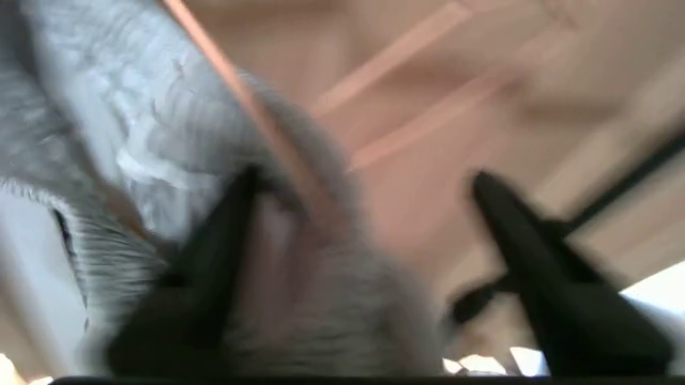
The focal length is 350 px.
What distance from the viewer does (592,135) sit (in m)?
0.540

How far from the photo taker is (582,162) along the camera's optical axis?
1.930 feet

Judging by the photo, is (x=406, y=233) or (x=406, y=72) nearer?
(x=406, y=72)

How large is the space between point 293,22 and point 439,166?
308mm

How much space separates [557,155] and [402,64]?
34.7 centimetres

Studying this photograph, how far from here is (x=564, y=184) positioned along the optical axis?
2.065ft

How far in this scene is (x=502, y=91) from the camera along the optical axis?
43.4cm

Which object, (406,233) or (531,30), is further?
(406,233)

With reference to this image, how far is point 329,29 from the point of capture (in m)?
0.328

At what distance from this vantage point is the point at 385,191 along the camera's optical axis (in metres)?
0.553

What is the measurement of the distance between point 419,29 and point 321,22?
0.326ft

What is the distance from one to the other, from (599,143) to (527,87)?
0.769ft

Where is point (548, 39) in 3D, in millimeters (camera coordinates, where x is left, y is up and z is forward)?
(-232, 173, 383)

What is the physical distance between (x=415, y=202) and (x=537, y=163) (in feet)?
0.683

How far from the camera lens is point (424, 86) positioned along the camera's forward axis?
40.4cm

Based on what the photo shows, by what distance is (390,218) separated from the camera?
61.4 centimetres

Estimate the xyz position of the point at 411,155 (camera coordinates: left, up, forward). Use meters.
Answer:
(-0.102, 0.055, 0.499)

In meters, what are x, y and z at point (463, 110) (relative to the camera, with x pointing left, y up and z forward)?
(-0.160, 0.108, 0.447)

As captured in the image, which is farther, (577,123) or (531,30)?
(577,123)

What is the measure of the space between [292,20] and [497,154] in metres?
0.370

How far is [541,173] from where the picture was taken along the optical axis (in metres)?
0.590
